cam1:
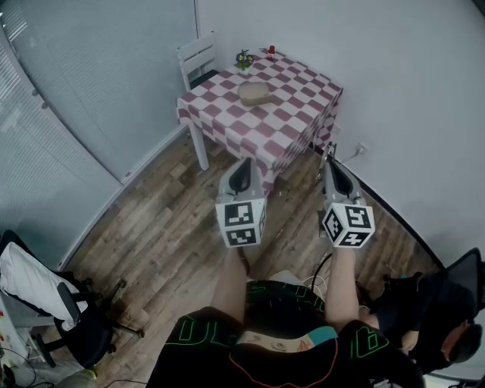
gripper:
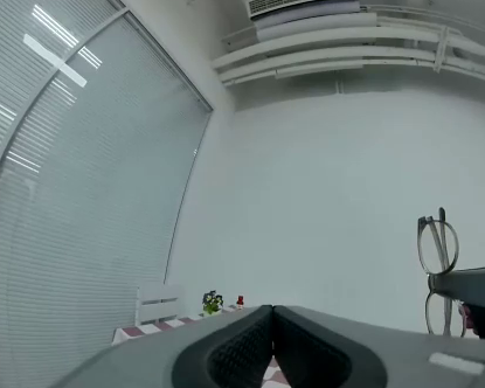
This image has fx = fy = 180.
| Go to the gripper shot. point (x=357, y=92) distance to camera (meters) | 1.3 |
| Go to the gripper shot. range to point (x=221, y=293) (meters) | 1.2 |
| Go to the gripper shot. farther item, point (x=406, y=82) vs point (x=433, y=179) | point (x=406, y=82) |
